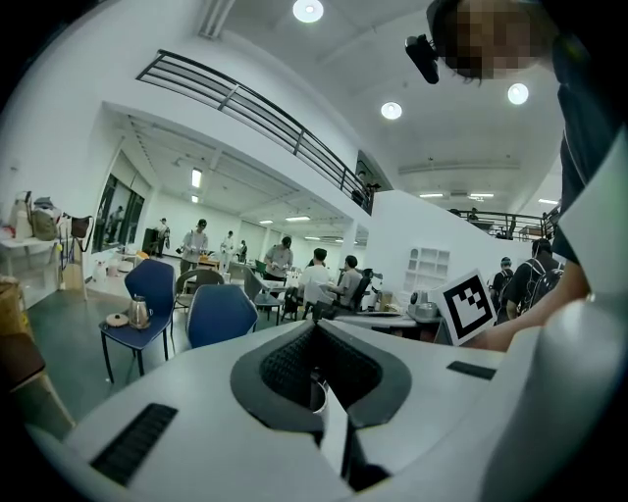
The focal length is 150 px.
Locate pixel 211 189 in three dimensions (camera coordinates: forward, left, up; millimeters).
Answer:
(4128, 3426, 1977)

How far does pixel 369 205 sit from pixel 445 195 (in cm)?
524.4

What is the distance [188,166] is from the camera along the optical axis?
9.003 feet

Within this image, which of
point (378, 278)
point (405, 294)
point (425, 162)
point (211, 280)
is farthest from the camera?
point (425, 162)

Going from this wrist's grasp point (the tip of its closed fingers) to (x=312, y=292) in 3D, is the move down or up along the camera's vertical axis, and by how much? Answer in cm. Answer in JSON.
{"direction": "down", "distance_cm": 54.0}

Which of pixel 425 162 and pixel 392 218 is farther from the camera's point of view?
pixel 425 162

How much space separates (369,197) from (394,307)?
12.649ft

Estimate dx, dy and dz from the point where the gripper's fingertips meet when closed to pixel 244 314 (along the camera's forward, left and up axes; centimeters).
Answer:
(80.1, 48.8, -39.3)

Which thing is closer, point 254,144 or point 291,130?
point 254,144

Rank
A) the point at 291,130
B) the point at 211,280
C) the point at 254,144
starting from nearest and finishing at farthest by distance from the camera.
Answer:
the point at 211,280
the point at 254,144
the point at 291,130

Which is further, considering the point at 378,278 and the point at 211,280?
the point at 378,278

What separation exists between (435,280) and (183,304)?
471.9 centimetres

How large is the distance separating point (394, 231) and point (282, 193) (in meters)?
3.417

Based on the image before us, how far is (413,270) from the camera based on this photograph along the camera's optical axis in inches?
135.88

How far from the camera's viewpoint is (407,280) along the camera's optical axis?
11.429 feet

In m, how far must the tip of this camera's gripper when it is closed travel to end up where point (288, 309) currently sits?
2.640

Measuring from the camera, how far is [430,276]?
10.333 ft

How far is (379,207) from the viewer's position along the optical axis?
14.936 ft

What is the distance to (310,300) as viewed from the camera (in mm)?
1888

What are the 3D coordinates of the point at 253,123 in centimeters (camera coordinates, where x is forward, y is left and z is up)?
(212.7, 113.3, 233.9)

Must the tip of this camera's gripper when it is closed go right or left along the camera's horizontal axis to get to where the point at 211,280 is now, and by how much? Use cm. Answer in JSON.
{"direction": "left", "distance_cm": 131.9}

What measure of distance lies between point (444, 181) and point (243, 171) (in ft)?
28.253

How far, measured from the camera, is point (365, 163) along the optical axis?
544.4 cm

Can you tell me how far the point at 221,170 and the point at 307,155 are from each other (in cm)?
206.8

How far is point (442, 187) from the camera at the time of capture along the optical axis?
19.759 ft

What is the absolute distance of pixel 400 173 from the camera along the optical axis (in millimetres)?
6271

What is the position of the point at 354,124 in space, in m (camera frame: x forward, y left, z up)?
(3.737, -1.241, 3.931)
